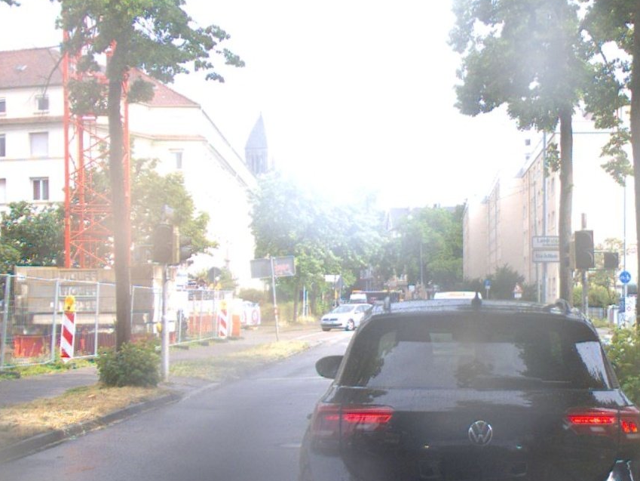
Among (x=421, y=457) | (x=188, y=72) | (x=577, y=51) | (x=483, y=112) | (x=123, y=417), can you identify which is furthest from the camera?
(x=483, y=112)

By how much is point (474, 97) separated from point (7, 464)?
20341 millimetres

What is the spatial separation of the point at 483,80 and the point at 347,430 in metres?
25.4

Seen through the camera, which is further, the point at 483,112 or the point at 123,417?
the point at 483,112

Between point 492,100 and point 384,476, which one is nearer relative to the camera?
point 384,476

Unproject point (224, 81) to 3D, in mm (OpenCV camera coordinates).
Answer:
(-1406, -2265, 18726)

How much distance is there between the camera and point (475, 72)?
29992 millimetres

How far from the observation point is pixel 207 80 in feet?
61.2

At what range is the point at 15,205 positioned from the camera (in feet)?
241

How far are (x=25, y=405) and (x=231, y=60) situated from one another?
5.70 meters

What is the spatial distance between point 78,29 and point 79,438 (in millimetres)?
6712

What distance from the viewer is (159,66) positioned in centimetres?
1936

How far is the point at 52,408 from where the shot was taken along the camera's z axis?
58.1ft

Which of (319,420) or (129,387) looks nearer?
(319,420)

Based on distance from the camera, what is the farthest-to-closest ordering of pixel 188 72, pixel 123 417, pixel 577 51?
pixel 577 51
pixel 188 72
pixel 123 417

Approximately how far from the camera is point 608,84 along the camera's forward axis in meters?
29.6

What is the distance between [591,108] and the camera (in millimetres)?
30079

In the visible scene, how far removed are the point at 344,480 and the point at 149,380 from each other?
16.7 m

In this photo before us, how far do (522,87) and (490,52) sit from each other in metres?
1.44

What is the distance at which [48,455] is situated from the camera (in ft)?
43.8

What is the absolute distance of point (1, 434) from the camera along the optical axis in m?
13.7

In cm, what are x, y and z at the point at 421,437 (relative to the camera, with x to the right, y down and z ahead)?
(45, 84, 545)

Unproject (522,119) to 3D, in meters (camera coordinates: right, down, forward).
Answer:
(4.74, -2.71, 28.37)
